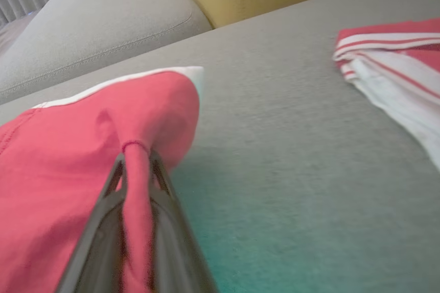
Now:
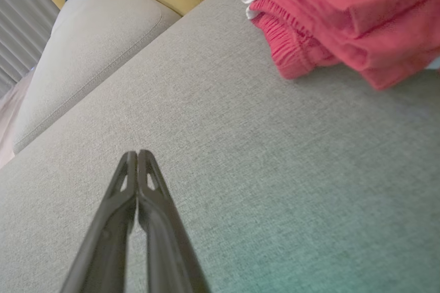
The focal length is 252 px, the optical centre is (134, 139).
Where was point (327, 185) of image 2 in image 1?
out of view
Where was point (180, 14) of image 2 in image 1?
[210, 21]
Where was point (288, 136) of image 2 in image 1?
[353, 262]
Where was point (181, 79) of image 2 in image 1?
[214, 111]
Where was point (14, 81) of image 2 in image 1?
[5, 20]
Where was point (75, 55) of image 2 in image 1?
[83, 22]
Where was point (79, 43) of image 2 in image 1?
[92, 9]
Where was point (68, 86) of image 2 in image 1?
[65, 52]
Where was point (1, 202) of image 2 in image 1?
out of view
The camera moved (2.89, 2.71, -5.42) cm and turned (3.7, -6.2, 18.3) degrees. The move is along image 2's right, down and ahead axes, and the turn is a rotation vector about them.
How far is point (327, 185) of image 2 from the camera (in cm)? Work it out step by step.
In image 1: out of view, so can't triangulate
Depth: about 12.1 cm
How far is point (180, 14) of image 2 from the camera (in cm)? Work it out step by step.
In image 1: (210, 21)
Lens distortion: small
Corrected for the turn = (210, 21) rotated by (-3.7, 6.2, -18.3) degrees = (198, 15)
Parallax in x = 198 - 180 = 18 px
Pixels from centre = 198 - 134 = 64 px
Depth = (focal length * move right - pixels from centre * move ahead) / parallax = (252 * 2.89 - 64 * (-5.42)) / 18 = (728.28 - (-346.88)) / 18 = 1075.16 / 18 = 59.7 cm
